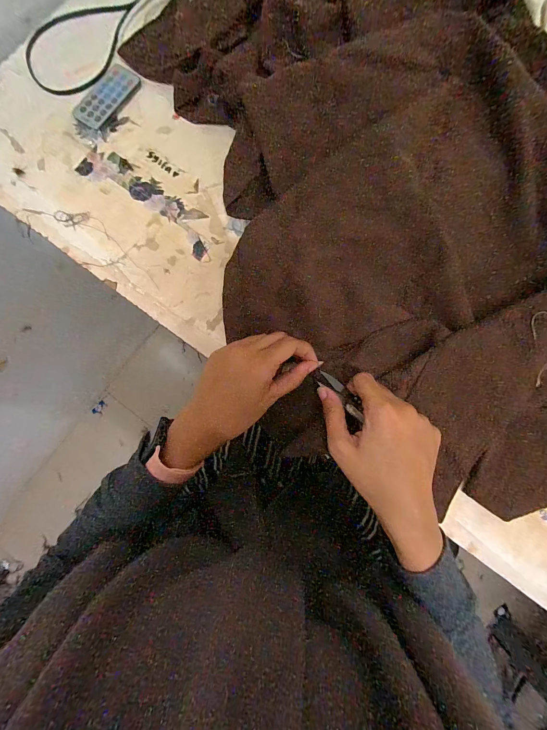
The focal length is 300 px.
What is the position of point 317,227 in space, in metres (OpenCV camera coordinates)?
(0.047, -0.145, 0.322)

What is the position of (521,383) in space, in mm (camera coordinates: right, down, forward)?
(231, 18, 284)

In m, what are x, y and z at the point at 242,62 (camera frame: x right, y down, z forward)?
(-0.030, -0.299, 0.301)

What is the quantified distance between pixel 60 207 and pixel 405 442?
17.15 inches

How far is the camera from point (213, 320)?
33.3 centimetres

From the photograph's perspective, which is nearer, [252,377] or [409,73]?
[252,377]

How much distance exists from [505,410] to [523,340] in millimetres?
68

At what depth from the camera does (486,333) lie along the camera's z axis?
0.969 feet

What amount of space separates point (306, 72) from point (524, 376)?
1.170ft

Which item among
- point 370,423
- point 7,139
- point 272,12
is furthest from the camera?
point 7,139

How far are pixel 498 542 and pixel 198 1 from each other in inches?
25.29

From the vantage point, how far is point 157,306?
33.5cm

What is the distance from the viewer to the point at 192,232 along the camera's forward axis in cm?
34.4

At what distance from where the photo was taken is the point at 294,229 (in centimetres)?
32.1

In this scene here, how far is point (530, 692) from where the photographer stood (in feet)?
2.439

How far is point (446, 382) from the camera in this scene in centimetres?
30.4

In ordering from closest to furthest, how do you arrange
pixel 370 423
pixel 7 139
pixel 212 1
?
pixel 370 423 → pixel 212 1 → pixel 7 139

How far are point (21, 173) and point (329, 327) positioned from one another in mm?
393

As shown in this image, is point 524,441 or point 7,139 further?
point 7,139

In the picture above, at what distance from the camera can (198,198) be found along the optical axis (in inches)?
13.73

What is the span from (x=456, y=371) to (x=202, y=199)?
331 millimetres

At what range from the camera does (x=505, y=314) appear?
294 millimetres
